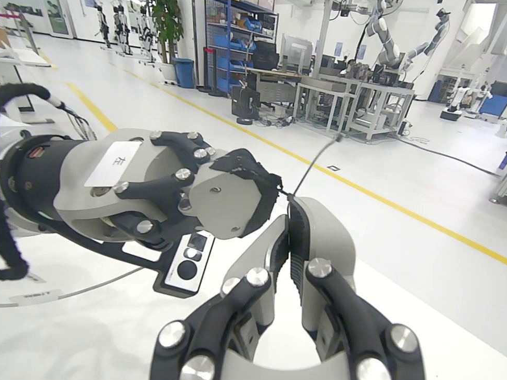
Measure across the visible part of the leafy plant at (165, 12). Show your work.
Physical size ~ 51.7 cm
Endpoints: (152, 16), (179, 9)
Size in pixels = sqrt((179 - 152)**2 + (16 - 9)**2) = 28 px
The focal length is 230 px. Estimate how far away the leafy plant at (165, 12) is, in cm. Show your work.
Distance = focal length * physical size / size in pixels = 230 * 51.7 / 28 = 424.7 cm
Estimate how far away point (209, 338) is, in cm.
6.5
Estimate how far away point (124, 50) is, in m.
5.33
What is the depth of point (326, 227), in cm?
10.2
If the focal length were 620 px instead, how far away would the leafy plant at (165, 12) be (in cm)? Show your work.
Distance = focal length * physical size / size in pixels = 620 * 51.7 / 28 = 1144.8 cm
